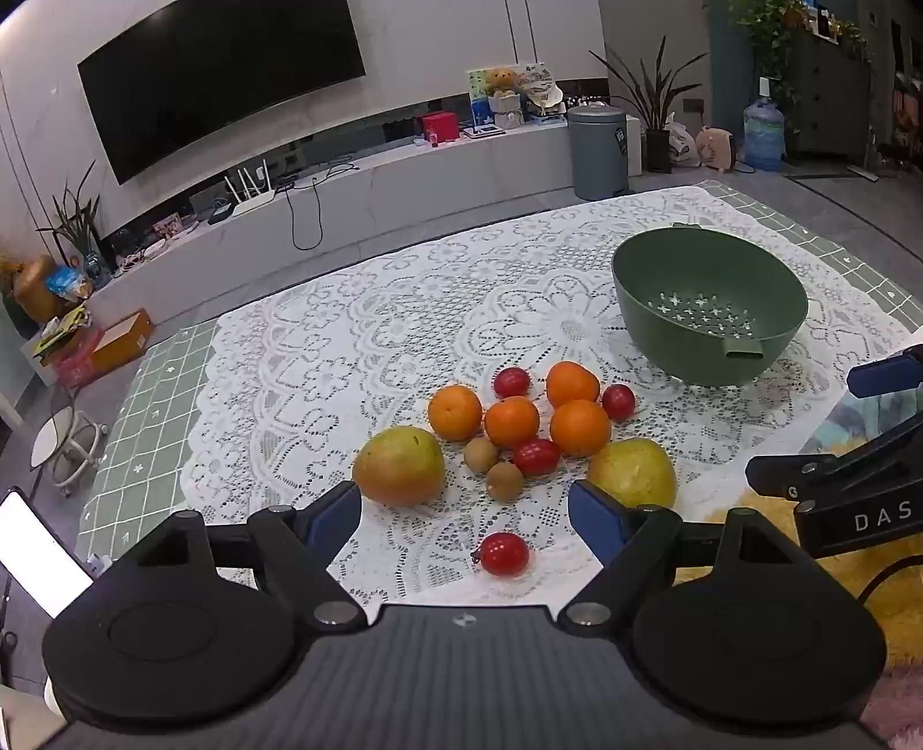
Would the gripper need to open less wide for the green colander bowl at (713, 308) than for the stray cherry tomato at (536, 457)?
a. yes
b. no

b

In a largest-first ranking, would it be wrong to place the green colander bowl at (713, 308) ahead of the stray cherry tomato at (536, 457)?
a. no
b. yes

a

